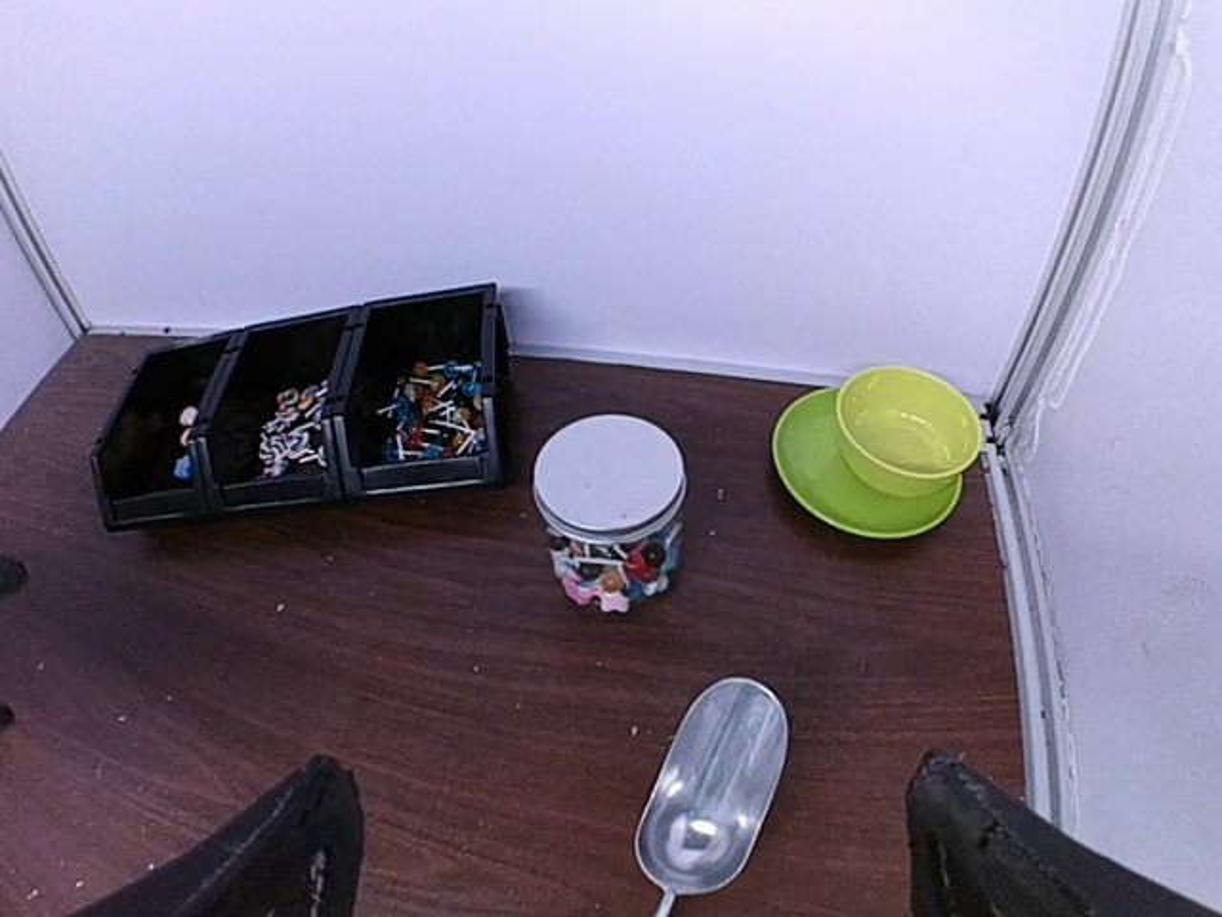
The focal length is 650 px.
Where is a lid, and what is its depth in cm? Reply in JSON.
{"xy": [608, 472], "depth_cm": 36.3}
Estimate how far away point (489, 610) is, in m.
0.416
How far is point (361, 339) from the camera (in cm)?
48.9
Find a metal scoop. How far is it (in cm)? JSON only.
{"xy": [715, 788], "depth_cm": 28.6}
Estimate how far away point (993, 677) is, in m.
0.361
